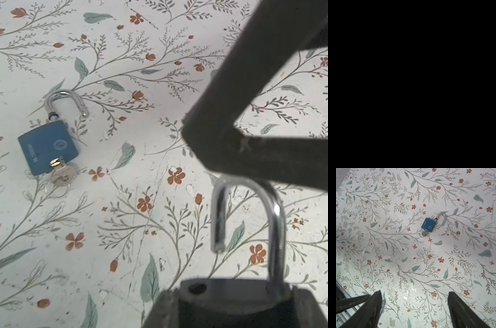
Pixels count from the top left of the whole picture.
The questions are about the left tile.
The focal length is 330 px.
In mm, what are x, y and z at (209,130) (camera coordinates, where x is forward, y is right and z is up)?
(82, 12, 8)

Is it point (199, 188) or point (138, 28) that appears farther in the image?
point (138, 28)

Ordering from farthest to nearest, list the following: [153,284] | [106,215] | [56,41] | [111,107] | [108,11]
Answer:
[108,11]
[56,41]
[111,107]
[106,215]
[153,284]

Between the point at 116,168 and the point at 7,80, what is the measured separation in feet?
0.460

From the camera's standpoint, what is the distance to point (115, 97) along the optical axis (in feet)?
1.136

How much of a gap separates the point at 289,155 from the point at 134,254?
22.4cm

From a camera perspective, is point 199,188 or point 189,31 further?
point 189,31

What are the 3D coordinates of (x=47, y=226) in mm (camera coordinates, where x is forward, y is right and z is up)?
(292, -87, -43)

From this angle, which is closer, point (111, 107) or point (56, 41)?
point (111, 107)

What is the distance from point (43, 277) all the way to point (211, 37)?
286mm

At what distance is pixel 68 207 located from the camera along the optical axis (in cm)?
29.9

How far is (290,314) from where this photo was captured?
0.283ft

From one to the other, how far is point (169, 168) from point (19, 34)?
0.217m

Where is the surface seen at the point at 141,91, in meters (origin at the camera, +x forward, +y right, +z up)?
(0.351, -0.022, 0.073)

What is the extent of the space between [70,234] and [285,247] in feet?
0.729

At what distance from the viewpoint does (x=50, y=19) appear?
39.3cm

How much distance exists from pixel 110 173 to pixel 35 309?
0.105 meters

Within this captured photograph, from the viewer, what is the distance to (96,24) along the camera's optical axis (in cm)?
39.2

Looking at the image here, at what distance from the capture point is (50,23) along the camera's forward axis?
0.391 metres

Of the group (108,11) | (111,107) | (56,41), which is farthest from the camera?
(108,11)

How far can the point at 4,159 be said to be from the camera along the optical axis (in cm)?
31.7

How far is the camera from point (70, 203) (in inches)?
11.79

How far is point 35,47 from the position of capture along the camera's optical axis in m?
0.373
